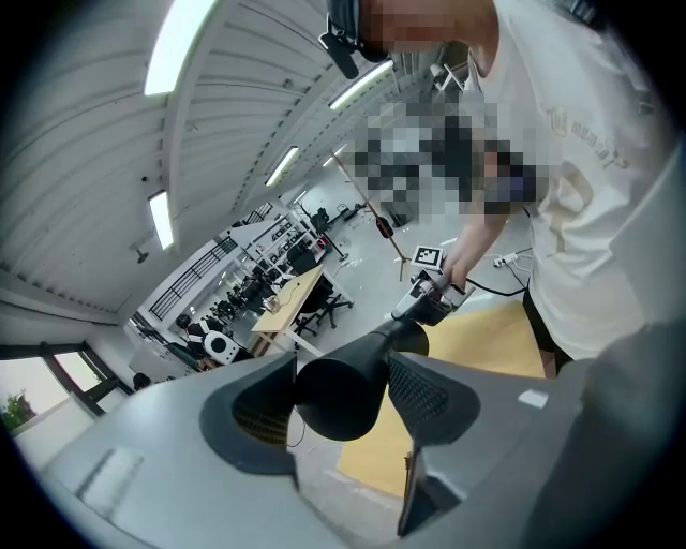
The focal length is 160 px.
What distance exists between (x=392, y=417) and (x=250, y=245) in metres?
4.59

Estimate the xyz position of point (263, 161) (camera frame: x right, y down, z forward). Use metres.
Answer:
(-1.648, -2.341, 2.734)

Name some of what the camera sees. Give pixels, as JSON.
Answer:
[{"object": "round bar", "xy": [338, 398]}]

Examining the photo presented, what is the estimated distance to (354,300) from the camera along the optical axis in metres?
2.59

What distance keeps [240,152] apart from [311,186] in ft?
10.88

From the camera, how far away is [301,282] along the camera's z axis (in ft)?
6.96

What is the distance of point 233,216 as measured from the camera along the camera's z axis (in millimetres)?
3611

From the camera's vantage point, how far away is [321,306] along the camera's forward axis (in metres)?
2.15

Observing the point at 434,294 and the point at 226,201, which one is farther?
the point at 226,201

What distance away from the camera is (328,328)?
2400 mm

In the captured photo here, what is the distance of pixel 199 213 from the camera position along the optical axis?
8.147ft

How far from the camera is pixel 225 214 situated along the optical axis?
3.48 m

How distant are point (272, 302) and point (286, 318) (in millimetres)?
487

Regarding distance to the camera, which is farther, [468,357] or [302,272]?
[302,272]

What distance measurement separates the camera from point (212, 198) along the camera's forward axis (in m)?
2.46

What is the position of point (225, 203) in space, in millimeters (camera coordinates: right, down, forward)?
(-2677, -1637, 3039)

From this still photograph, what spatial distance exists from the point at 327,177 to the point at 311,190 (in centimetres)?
69.7

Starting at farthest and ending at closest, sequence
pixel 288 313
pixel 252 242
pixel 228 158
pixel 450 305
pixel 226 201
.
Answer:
pixel 252 242, pixel 226 201, pixel 228 158, pixel 288 313, pixel 450 305
